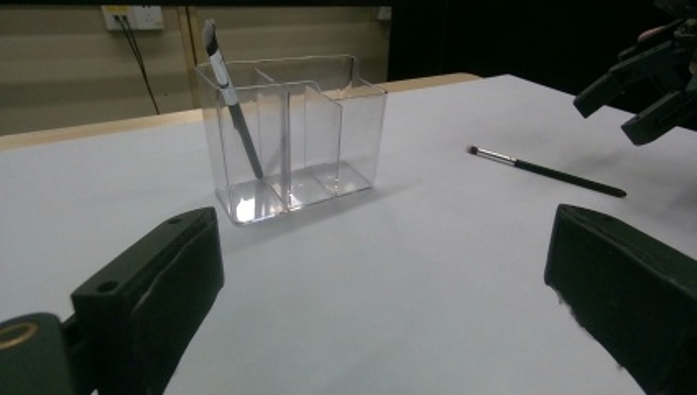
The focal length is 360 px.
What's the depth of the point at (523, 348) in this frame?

The point at (523, 348) sits 0.193 m from the camera.

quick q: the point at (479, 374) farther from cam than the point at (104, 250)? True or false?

false

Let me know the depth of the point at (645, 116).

The range from the camera to the point at (645, 116) is 0.273 m.

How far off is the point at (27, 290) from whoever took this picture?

From the lens, the point at (27, 290) is about 0.201 m away.

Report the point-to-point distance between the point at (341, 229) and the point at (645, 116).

The point at (341, 229) and the point at (645, 116) are 0.251 m apart.

